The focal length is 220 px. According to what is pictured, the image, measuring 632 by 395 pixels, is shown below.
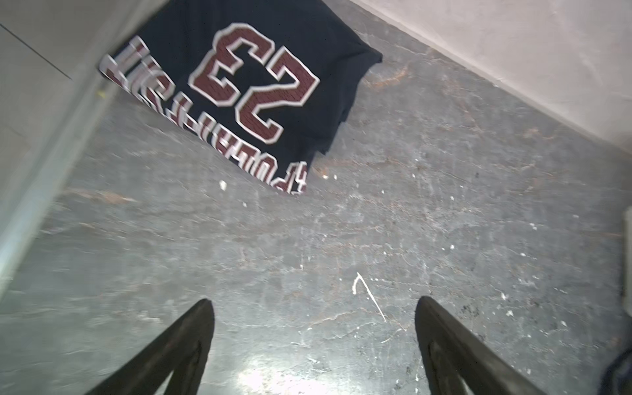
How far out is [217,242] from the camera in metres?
0.258

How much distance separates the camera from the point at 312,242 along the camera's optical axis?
0.931ft

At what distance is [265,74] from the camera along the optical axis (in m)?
0.270

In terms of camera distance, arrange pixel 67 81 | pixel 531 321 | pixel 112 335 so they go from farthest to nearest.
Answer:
pixel 531 321
pixel 67 81
pixel 112 335

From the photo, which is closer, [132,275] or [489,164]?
[132,275]

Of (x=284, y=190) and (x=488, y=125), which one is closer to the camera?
(x=284, y=190)

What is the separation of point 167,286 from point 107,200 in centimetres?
10.8

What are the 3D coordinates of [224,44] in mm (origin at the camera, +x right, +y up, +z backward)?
(-109, 165, -266)

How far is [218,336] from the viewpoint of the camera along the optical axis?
244 millimetres

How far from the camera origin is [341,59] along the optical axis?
289mm

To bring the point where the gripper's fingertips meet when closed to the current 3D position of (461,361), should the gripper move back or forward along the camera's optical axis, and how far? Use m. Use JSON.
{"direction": "back", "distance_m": 0.032}

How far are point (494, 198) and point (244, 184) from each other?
0.395 m

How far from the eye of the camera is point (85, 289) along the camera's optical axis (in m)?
0.224

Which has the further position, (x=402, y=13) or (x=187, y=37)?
(x=402, y=13)

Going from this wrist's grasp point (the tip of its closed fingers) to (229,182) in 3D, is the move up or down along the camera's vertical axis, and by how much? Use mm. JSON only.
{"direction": "up", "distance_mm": 61}

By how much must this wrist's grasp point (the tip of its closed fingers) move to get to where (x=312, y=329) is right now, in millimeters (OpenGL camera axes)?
(-2, -106, -173)

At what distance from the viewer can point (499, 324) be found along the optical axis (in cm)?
32.9

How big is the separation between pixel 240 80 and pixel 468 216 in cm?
37.6

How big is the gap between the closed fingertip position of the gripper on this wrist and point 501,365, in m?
0.062

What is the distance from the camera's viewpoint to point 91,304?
0.223m

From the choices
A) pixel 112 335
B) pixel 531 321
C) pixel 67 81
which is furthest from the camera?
pixel 531 321

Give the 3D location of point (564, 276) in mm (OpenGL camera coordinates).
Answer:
(421, -136, -373)

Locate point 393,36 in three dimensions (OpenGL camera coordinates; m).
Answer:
(0.131, 0.241, -0.368)

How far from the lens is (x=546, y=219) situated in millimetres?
384

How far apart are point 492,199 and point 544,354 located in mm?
231

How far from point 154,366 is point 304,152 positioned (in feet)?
0.756

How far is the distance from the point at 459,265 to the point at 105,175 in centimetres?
47.0
